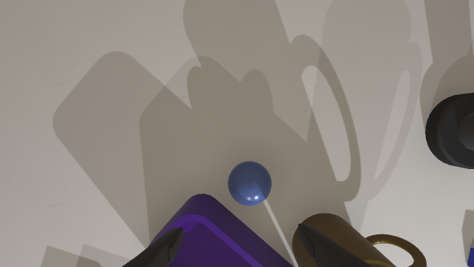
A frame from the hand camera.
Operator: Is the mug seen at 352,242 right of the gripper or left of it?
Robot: It's right for the mug seen at 352,242.
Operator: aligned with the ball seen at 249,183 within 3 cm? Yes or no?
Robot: yes
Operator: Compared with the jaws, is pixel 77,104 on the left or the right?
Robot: left
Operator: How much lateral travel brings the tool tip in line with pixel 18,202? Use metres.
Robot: My estimate is 0.28 m left.
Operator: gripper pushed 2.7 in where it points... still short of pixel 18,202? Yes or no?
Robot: yes
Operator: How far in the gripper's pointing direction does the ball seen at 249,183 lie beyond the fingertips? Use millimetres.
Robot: 105 mm more.
